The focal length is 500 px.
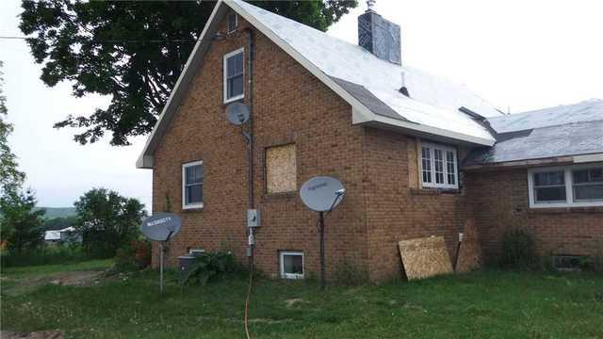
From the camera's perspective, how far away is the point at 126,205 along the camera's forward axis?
1003 inches

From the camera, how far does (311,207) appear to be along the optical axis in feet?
32.4

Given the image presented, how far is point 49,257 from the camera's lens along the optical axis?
77.9 ft

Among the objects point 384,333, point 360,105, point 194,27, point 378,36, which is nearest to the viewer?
point 384,333

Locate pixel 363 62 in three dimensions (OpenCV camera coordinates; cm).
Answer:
(179, -310, 1439)

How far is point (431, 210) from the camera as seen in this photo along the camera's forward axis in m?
12.0

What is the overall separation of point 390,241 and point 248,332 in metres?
4.64

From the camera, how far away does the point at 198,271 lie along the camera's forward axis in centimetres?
1150

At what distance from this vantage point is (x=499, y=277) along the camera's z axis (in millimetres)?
10844

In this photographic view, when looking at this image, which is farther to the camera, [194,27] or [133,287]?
[194,27]

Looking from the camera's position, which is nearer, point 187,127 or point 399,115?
point 399,115

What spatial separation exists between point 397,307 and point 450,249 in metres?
4.94

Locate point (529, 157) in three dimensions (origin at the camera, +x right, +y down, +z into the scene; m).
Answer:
(5.65, -0.29, 12.29)

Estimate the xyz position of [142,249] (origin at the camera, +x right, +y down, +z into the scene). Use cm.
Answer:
(-521, 261, 1630)

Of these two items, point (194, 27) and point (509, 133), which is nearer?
point (509, 133)

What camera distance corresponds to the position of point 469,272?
468 inches

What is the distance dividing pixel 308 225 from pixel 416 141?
3.28 metres

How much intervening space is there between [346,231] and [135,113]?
13481 millimetres

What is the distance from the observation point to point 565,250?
12.0 m

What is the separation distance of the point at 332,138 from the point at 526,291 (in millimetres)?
4828

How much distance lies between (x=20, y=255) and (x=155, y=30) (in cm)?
1264

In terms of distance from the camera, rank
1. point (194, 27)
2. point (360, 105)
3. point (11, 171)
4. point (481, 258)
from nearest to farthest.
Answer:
point (360, 105) → point (481, 258) → point (194, 27) → point (11, 171)

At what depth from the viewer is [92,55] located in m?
20.3
